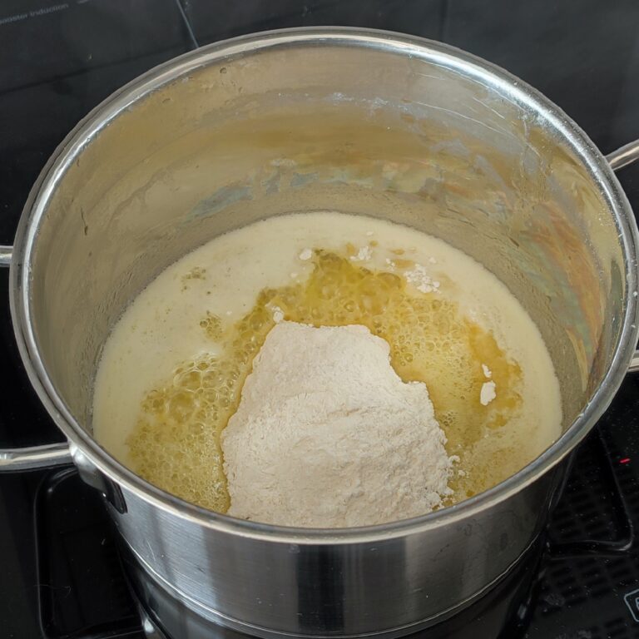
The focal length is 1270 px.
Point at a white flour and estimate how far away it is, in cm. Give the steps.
Location: (331, 433)
Endpoints: (241, 402), (448, 475)
Apparent size = √((448 − 241)² + (475 − 402)²) = 219 px
Actual size ≈ 8.5 cm
Depth = focal length × actual size / apparent size = 1270 × 8.5 / 219 = 49.3 cm
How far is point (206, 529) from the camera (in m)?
0.397
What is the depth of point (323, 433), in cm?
49.4
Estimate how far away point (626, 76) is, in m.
0.584
